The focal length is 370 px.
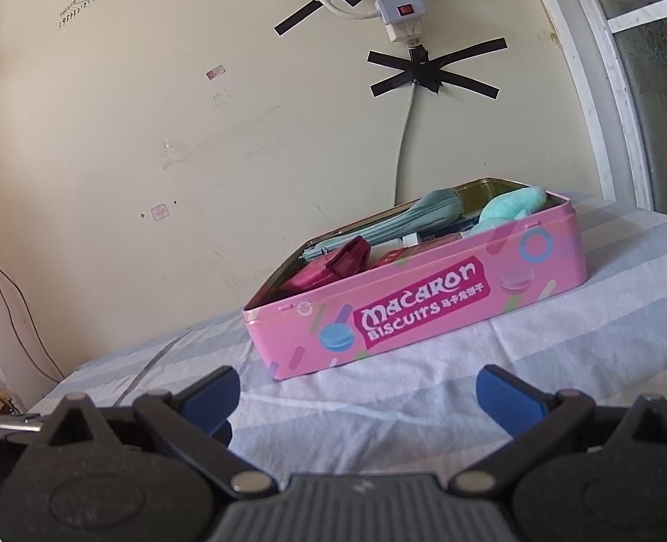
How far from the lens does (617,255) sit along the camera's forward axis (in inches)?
10.85

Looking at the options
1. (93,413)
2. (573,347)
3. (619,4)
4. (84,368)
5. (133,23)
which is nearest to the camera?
(93,413)

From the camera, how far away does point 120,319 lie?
0.712m

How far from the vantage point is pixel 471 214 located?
0.455m

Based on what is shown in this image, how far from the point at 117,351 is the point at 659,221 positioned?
3.150ft

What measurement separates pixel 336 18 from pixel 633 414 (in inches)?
24.32

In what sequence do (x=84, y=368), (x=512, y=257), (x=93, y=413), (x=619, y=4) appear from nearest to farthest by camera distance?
(x=93, y=413) → (x=512, y=257) → (x=619, y=4) → (x=84, y=368)

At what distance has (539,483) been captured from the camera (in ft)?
0.160

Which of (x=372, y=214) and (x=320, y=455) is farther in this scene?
(x=372, y=214)

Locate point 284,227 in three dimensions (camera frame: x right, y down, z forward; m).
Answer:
(-0.081, -0.072, 0.617)

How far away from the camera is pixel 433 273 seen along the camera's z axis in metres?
0.281

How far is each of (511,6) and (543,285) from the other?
50.2cm

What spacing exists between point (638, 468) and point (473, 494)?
0.107 ft

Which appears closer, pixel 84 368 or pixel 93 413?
pixel 93 413

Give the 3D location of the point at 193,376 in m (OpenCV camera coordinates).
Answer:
(-0.172, 0.126, 0.427)

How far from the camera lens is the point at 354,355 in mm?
312

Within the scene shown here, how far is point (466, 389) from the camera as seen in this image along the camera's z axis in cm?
22.3

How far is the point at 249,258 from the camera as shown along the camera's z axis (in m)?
0.640

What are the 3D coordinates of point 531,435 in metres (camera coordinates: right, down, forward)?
(0.040, 0.034, 0.064)

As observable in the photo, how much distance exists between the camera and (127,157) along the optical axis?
59.9 centimetres

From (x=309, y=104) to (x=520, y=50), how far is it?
357 mm

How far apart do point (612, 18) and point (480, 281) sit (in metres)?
0.496

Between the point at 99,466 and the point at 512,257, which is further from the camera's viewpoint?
the point at 512,257
